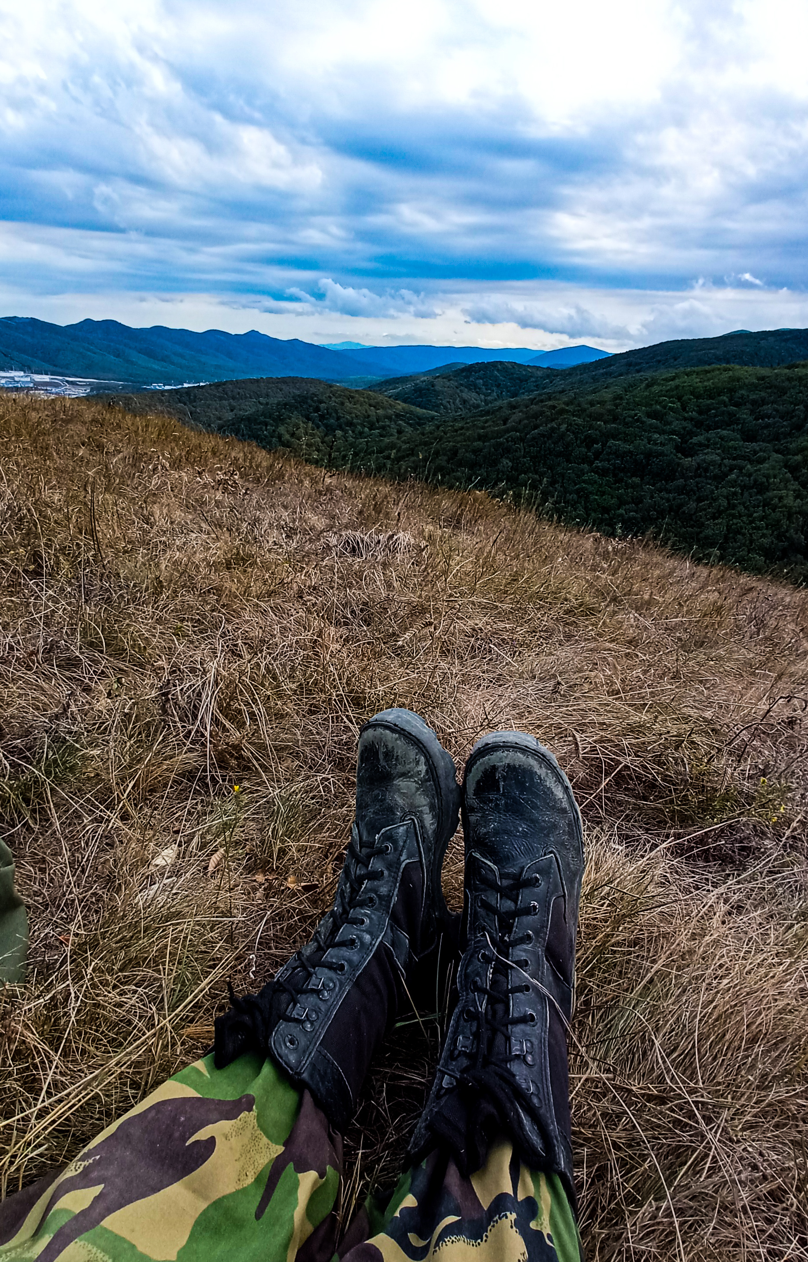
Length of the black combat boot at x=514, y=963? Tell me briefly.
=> Judging from the image, the black combat boot at x=514, y=963 is about 330 mm long.
